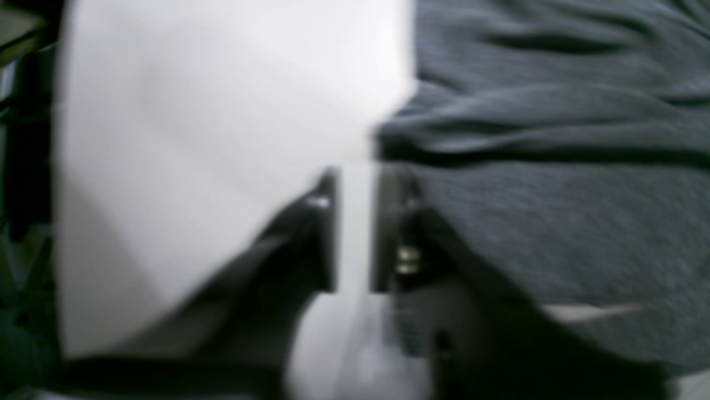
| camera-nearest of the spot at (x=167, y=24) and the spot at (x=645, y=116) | spot at (x=645, y=116) |
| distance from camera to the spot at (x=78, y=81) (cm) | 26.8 |
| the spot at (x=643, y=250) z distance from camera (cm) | 18.5 |
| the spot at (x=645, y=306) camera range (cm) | 18.5 |
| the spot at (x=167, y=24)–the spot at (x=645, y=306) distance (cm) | 40.5 |
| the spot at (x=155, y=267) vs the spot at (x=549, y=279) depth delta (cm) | 6.3 |
